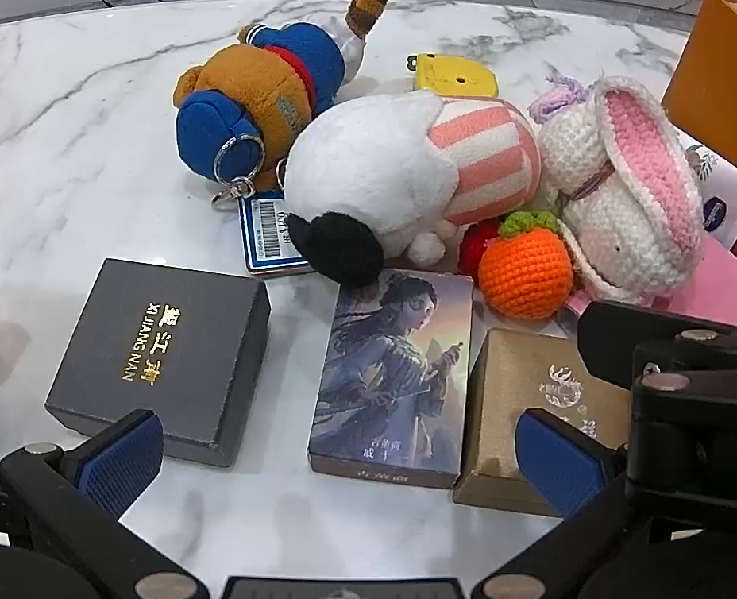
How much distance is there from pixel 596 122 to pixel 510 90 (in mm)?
138

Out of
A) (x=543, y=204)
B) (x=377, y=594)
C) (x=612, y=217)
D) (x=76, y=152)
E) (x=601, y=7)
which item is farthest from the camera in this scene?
(x=601, y=7)

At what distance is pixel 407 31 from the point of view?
400 mm

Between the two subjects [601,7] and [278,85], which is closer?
[278,85]

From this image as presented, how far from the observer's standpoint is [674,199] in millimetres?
213

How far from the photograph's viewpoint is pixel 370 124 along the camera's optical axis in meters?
0.234

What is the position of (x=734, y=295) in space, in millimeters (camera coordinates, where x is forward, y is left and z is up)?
(255, -182, 0)

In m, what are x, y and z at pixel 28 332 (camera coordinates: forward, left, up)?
(0.258, 0.166, -0.018)

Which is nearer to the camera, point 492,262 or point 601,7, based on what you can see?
point 492,262

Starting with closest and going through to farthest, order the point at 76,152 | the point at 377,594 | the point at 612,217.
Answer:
the point at 377,594
the point at 612,217
the point at 76,152

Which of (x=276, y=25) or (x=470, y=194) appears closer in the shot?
(x=470, y=194)

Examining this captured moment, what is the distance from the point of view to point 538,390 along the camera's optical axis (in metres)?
0.204

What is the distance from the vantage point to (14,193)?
1.009 ft

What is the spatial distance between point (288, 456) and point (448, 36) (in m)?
0.315

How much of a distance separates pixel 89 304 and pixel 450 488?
6.55 inches

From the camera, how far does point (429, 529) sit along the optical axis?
218mm

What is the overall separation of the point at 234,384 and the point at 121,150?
0.190 metres

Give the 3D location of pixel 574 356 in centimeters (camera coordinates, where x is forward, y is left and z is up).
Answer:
(21.2, -7.7, -2.1)

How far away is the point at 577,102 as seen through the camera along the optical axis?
277 millimetres

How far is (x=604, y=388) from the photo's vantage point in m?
0.205

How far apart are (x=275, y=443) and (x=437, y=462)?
0.068m

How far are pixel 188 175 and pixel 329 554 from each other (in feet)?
0.702

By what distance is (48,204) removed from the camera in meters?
0.303
